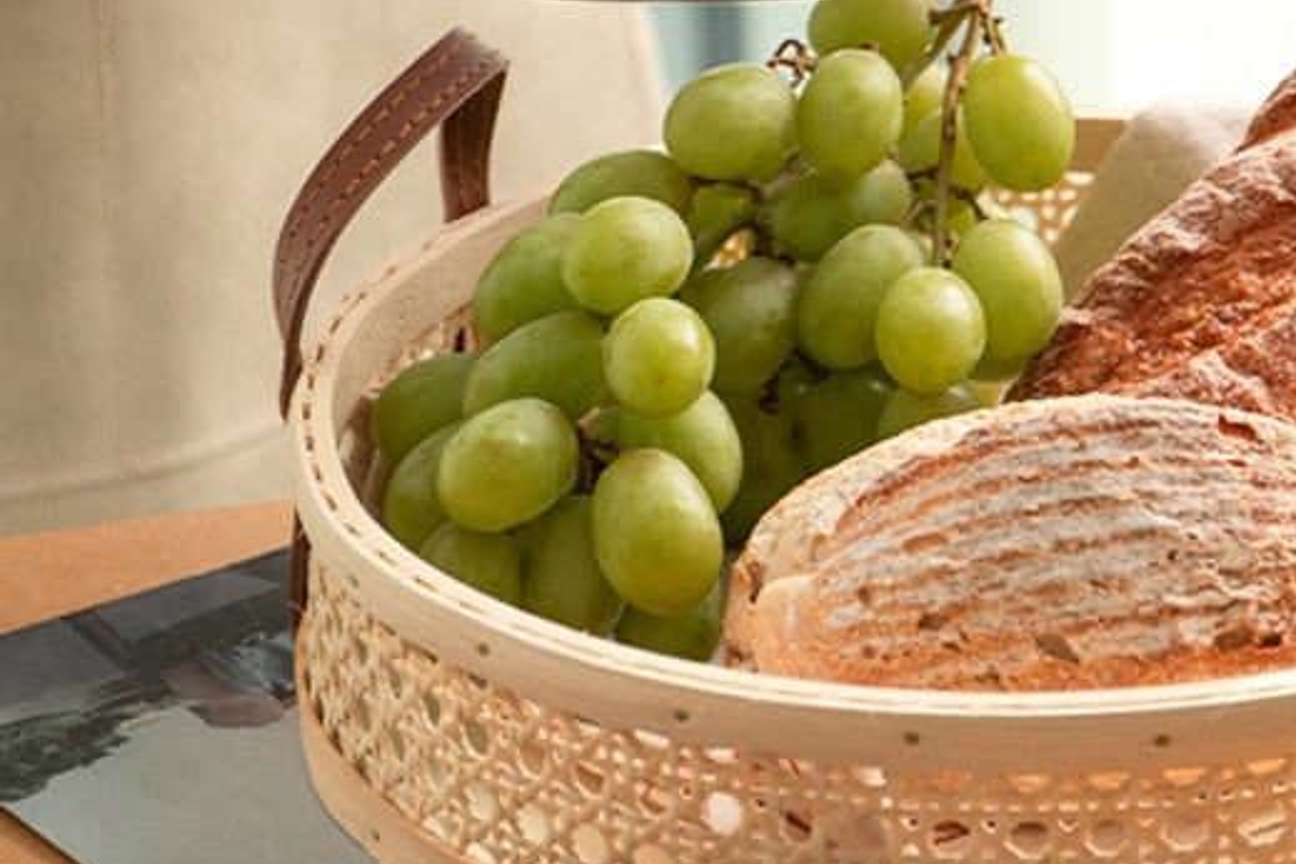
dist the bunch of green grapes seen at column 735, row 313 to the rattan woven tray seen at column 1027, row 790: 0.185 m
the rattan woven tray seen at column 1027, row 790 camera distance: 0.869 m
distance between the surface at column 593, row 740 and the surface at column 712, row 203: 0.193 m
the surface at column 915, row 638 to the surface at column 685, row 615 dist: 0.100 m
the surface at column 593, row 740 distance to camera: 0.893 m
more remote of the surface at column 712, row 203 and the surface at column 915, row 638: the surface at column 712, row 203
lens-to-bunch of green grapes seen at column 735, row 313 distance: 1.021 m
